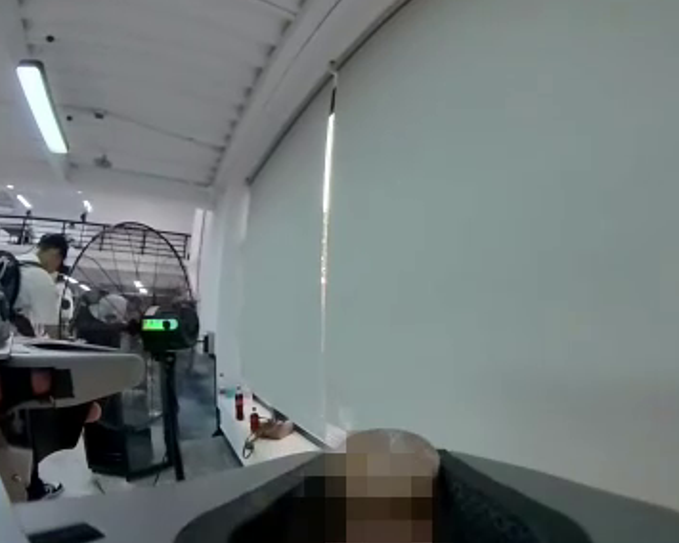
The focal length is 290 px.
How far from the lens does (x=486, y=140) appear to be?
69.4cm

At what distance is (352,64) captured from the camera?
1.464m

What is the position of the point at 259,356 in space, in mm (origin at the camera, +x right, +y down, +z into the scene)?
(-637, 648, 2179)

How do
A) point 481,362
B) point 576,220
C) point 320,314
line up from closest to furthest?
point 576,220, point 481,362, point 320,314

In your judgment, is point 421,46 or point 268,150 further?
point 268,150

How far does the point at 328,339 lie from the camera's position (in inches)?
49.97

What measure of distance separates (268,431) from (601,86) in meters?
2.066

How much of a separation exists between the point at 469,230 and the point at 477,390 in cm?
41.9

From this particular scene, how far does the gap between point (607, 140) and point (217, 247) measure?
10.831 feet

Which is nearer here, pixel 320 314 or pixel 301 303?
pixel 320 314

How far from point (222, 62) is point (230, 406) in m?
2.724

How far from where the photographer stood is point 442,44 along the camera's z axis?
2.900 ft

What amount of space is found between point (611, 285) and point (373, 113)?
1.120 metres

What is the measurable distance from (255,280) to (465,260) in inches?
79.21

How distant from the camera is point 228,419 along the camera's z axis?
212.6 centimetres

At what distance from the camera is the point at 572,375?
0.434m

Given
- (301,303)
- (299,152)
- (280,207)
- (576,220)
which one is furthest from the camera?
(280,207)

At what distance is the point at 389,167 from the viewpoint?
3.422 ft

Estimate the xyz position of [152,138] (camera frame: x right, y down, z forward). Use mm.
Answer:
(-1981, -1409, 2751)

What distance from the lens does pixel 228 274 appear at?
286.4 cm

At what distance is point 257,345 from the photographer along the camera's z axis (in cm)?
222.7

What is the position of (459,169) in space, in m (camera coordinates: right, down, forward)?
(0.334, -0.301, 0.762)

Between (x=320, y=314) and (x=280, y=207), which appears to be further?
(x=280, y=207)
